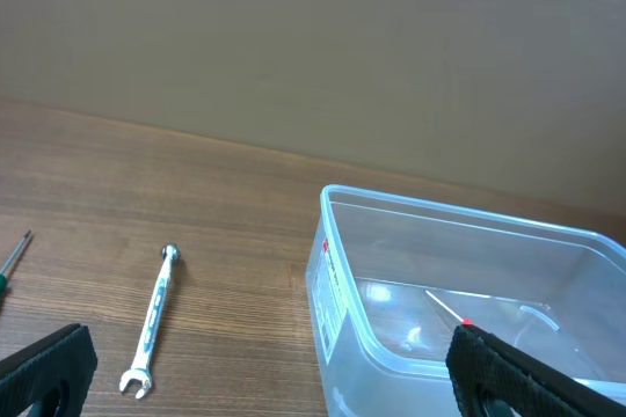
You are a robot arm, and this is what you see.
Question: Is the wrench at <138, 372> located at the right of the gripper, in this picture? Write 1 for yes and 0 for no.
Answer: 0

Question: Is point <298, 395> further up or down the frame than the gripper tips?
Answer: down

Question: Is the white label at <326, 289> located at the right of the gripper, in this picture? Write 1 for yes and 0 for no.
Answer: 1

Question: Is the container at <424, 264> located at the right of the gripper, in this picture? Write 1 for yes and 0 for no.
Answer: 1

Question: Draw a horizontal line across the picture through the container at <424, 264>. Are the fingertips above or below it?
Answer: below

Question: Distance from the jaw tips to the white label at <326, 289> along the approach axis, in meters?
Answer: 0.151 meters

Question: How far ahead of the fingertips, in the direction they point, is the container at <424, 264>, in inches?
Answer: 9.7 inches

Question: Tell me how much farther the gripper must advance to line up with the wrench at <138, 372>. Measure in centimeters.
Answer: 10.3 centimeters

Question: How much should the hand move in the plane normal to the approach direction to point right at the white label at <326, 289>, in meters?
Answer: 0.038 meters to the right and 0.101 meters down

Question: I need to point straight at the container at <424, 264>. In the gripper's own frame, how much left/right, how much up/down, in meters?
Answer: 0.152 meters to the right and 0.145 meters down

